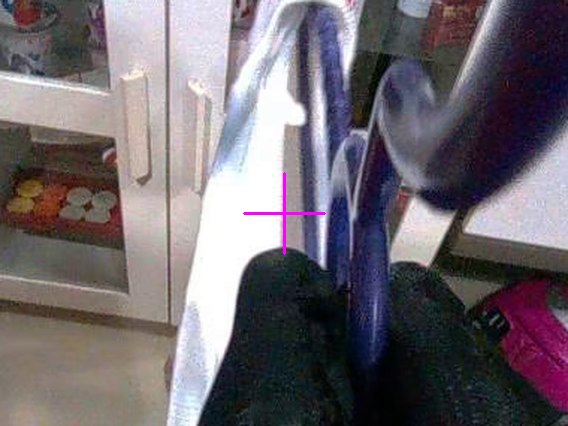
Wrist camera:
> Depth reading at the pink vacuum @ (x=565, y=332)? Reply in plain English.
The pink vacuum @ (x=565, y=332) sits about 82.6 centimetres away.
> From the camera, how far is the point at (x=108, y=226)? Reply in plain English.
Somewhere near 86.8 centimetres.
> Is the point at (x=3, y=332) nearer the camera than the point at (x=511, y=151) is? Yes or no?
no
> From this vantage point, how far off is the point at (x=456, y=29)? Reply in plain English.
The camera is 60.5 centimetres from the point at (x=456, y=29).
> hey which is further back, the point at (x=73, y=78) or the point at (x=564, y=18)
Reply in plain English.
the point at (x=73, y=78)
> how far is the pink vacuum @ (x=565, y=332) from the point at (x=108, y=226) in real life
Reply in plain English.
66.4 centimetres or so.
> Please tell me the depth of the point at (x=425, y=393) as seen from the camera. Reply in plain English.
Maybe 6.4 centimetres.
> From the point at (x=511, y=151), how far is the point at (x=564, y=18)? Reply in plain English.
Around 1.6 centimetres, point to point.
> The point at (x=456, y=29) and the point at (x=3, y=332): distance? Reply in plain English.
I get 78.7 centimetres.
